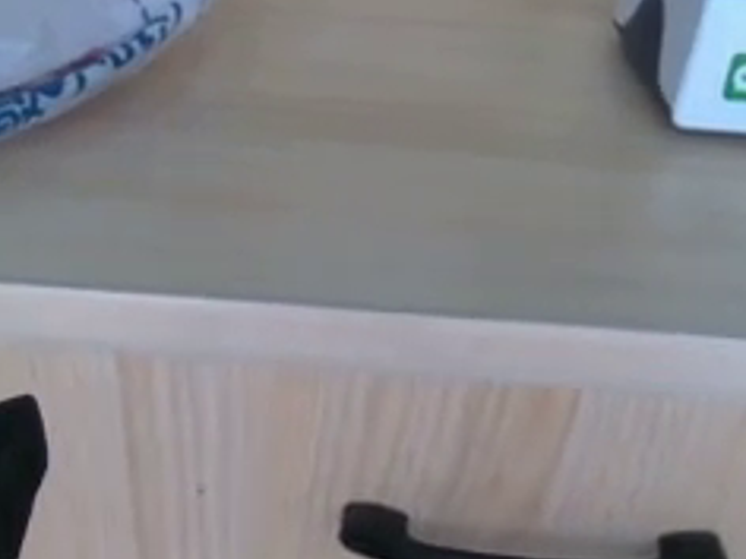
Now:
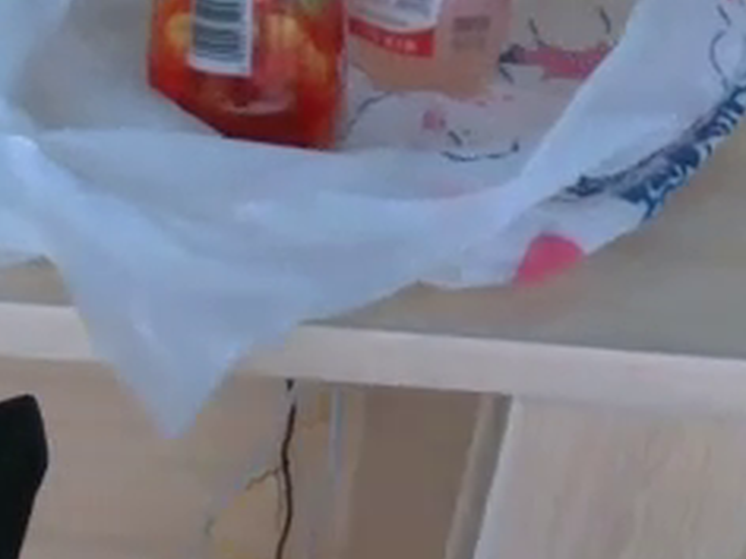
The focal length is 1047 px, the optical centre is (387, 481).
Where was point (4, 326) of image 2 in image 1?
out of view
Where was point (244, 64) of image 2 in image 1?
out of view
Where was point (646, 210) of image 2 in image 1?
out of view
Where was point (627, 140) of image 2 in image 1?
out of view
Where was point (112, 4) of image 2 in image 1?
out of view
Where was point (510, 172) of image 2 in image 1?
out of view
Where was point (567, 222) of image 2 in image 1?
out of view
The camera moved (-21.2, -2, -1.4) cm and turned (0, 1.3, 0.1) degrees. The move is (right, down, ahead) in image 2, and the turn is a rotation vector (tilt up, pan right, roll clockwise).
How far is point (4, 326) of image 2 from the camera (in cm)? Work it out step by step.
Same point in image 1: out of view, so can't triangulate
Estimated depth: about 28.4 cm
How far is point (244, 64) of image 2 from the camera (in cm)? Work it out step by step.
Same point in image 1: out of view, so can't triangulate
Estimated depth: about 31.9 cm
